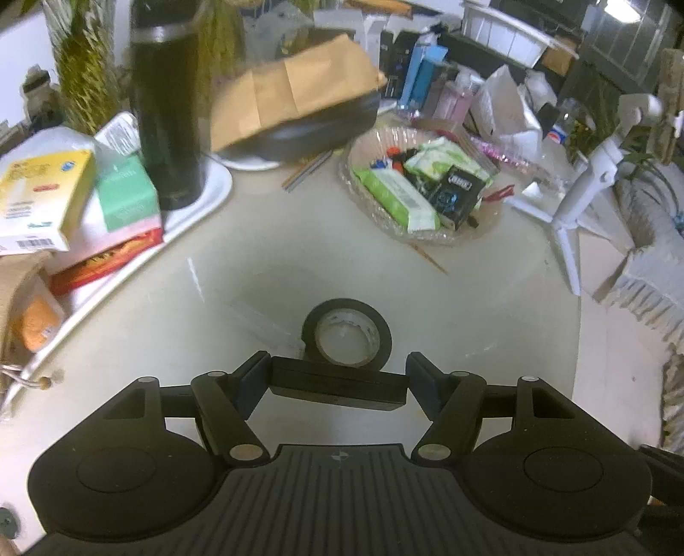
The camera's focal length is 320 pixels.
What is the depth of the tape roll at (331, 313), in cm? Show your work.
Physical size: about 7.2 cm
Edges: (303, 324), (391, 340)
Size in the image = sqrt((391 - 303)^2 + (340 - 324)^2) = 89 px
Depth = focal length * physical size / size in the image = 320 * 7.2 / 89 = 25.9 cm
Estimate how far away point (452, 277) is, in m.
0.333
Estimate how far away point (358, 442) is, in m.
0.220
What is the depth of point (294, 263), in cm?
30.6
